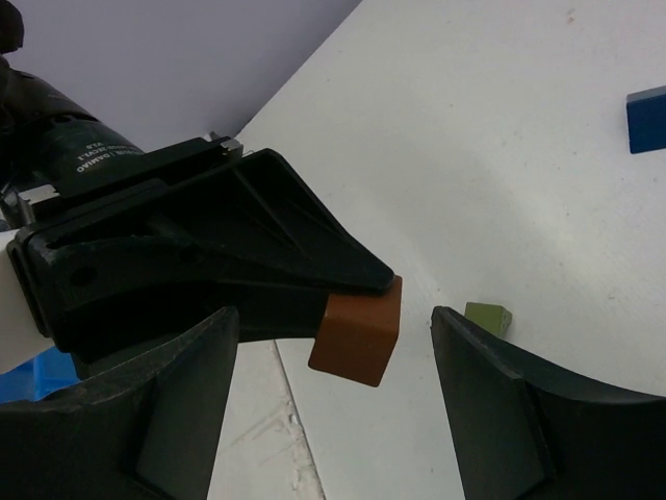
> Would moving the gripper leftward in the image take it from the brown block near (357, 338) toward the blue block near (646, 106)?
no
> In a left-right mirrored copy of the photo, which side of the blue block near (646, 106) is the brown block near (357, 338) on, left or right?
right
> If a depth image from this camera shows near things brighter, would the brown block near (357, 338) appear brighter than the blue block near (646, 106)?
yes
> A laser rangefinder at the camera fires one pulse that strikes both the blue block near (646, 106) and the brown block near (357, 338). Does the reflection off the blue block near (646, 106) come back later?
yes
